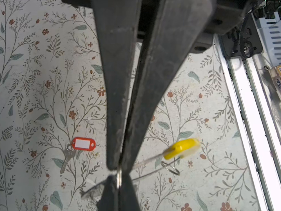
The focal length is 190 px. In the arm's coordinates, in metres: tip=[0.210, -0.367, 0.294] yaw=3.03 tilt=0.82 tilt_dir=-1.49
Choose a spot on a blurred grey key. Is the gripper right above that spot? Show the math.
Blurred grey key: pixel (92, 191)
Where the gripper would land: (144, 159)
Gap right in the image ≈ -0.099 m
Gap up in the image ≈ -0.052 m
Image right, in the arm's axes = (cos(yaw), sin(yaw)) = (cos(3.03), sin(3.03)) = (-0.994, 0.111)
Image up, in the arm's axes = (-sin(yaw), cos(yaw)) = (-0.111, -0.994)
Move = gap right × image right + gap up × image up = -0.099 × (-0.994, 0.111) + (-0.052) × (-0.111, -0.994) = (0.104, 0.041) m
New position = tip + move = (0.210, -0.367) + (0.104, 0.041) = (0.314, -0.326) m
Distance to move = √(0.104² + 0.041²) = 0.112 m
Lined up (within 0.02 m)? 0.112 ≥ 0.02, so no
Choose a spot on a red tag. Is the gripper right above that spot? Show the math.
Red tag: pixel (83, 144)
Where the gripper would land: (144, 159)
Gap right in the image ≈ -0.120 m
Gap up in the image ≈ 0.026 m
Image right, in the arm's axes = (cos(yaw), sin(yaw)) = (cos(3.03), sin(3.03)) = (-0.994, 0.111)
Image up, in the arm's axes = (-sin(yaw), cos(yaw)) = (-0.111, -0.994)
Move = gap right × image right + gap up × image up = -0.120 × (-0.994, 0.111) + 0.026 × (-0.111, -0.994) = (0.116, -0.039) m
New position = tip + move = (0.210, -0.367) + (0.116, -0.039) = (0.326, -0.406) m
Distance to move = √(0.116² + (-0.039)²) = 0.122 m
Lined up (within 0.02 m)? 0.122 ≥ 0.02, so no
